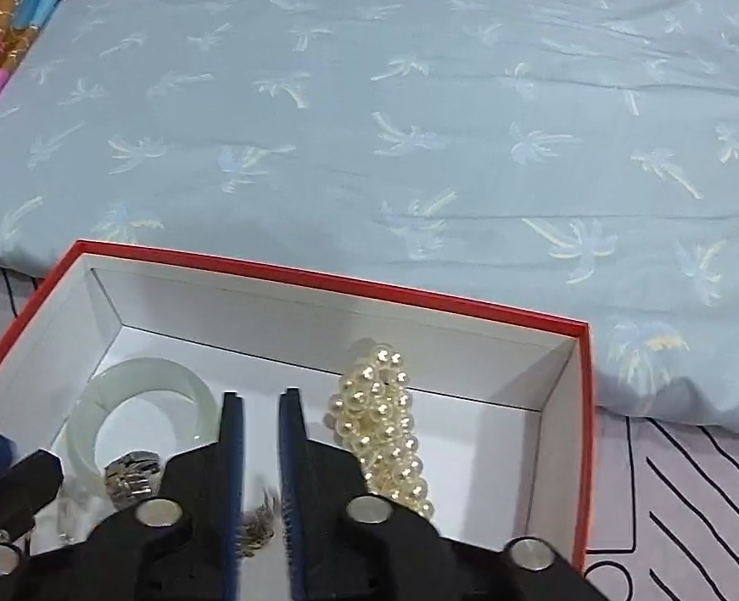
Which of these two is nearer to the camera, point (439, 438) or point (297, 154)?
point (439, 438)

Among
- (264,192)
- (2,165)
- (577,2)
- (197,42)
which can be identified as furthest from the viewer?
(577,2)

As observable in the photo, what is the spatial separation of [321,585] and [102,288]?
0.720 ft

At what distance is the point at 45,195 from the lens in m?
0.278

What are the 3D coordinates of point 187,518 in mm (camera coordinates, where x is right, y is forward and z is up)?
(-27, 73, -34)

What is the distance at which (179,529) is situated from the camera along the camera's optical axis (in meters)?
0.071

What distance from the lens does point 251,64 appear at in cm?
37.2

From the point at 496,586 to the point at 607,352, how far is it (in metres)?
0.168

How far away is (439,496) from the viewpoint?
210 mm

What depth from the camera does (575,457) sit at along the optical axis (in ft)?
0.540

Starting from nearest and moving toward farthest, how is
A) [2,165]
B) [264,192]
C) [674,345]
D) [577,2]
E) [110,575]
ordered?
[110,575] < [674,345] < [264,192] < [2,165] < [577,2]

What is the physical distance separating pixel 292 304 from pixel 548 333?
0.339ft

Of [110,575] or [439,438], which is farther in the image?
[439,438]

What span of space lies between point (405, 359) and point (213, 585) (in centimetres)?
16.5

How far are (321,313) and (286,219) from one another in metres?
0.073

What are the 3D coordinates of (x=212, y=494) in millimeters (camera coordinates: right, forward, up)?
(-25, 82, -33)

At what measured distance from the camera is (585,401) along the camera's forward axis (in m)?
0.170

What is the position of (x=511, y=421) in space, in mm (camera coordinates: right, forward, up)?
(66, 231, -54)

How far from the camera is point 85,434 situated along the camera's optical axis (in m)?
0.211

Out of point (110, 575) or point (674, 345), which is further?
point (674, 345)

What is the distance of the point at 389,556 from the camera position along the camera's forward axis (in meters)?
0.071

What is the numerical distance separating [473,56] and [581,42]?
0.127m

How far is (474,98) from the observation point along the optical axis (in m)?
0.339
